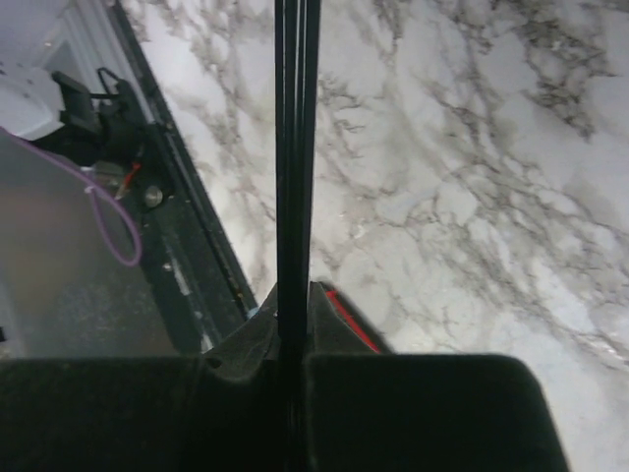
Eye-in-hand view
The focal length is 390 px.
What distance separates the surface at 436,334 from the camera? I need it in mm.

386 mm

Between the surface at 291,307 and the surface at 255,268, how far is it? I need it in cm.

39.0 cm

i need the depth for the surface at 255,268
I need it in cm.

47.7 cm

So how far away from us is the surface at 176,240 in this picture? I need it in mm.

530 mm

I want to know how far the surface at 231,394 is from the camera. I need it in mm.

43 mm

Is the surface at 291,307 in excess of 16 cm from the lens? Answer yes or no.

No

